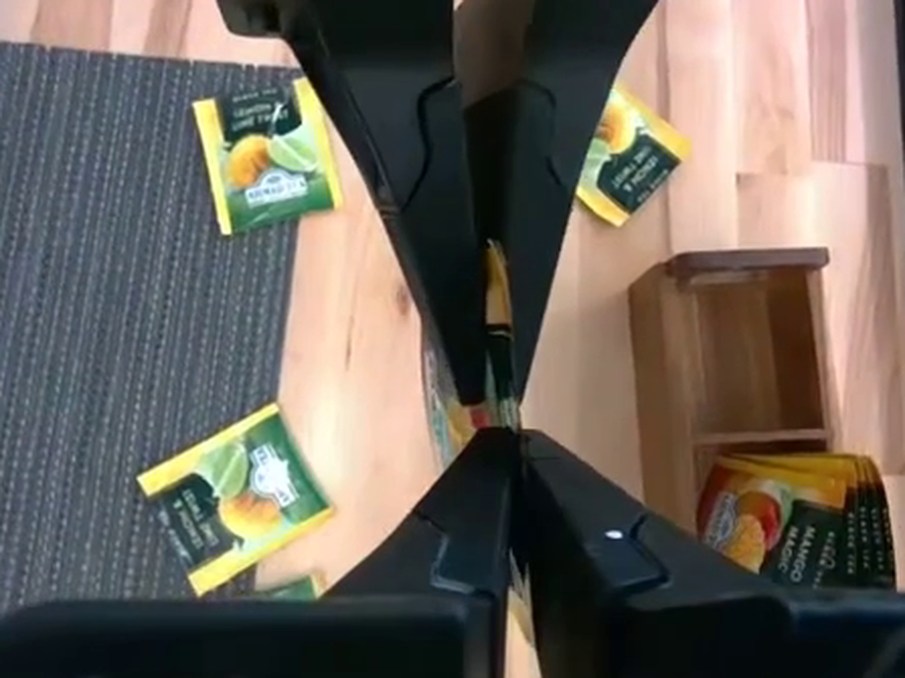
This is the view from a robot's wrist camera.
- the yellow-edged green tea sachet seen at (264, 132) camera range: 0.35 m
- object width the yellow-edged green tea sachet seen at (264, 132): 0.07 m
